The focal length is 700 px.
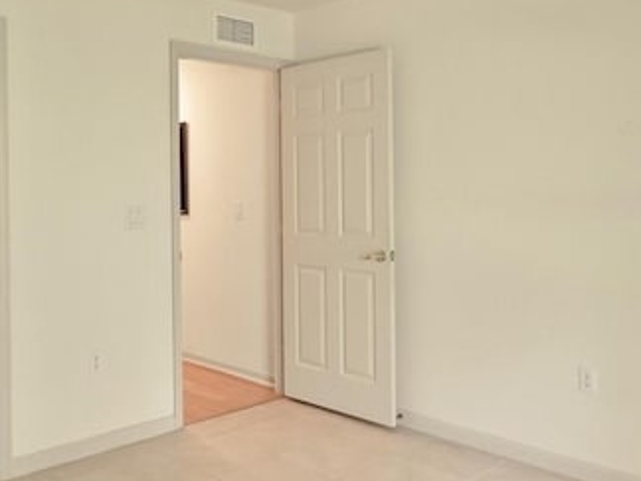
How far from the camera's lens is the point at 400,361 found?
3.95m

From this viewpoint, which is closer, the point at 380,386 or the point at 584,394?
the point at 584,394

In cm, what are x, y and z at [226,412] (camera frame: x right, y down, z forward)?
(-56, 99, 410)

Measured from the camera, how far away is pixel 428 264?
149 inches

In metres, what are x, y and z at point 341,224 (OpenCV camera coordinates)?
(0.11, -0.10, 3.98)

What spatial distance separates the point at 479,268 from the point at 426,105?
0.88 metres

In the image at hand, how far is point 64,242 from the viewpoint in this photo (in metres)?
3.24

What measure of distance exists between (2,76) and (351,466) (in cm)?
239

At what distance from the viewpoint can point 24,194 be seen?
306 centimetres

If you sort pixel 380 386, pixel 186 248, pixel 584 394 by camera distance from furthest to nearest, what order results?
pixel 186 248, pixel 380 386, pixel 584 394

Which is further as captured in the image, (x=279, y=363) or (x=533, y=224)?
(x=279, y=363)

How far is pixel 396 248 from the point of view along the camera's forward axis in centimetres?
392

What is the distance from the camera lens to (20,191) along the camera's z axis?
305 centimetres

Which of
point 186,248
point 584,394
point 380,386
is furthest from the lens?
point 186,248

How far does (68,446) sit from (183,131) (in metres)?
2.57

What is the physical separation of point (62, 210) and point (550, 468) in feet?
8.35

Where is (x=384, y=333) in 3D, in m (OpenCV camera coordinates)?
(0.33, 0.49, 3.83)

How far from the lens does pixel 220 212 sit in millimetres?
4885

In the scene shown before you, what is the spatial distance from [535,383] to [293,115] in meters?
1.94

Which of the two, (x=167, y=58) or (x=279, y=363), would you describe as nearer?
(x=167, y=58)

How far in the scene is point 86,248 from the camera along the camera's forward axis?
333 cm

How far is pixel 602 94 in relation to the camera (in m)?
3.11

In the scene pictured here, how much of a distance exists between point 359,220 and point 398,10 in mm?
1164
